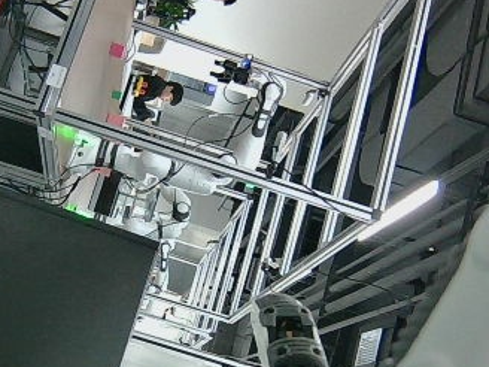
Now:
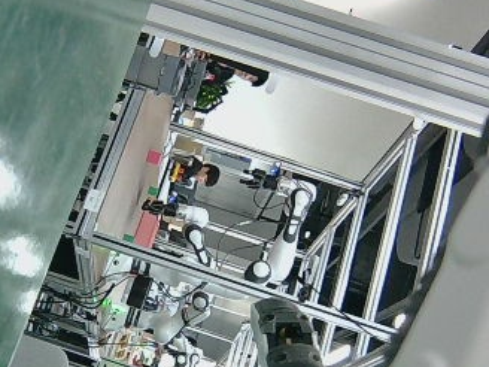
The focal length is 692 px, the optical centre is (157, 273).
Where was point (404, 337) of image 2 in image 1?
on the gripper
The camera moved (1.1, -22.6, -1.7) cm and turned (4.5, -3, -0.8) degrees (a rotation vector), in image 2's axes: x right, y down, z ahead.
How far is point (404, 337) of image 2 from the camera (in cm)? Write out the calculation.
In image 1: it moves with the camera, so can't triangulate
Depth ≈ 8.2 cm
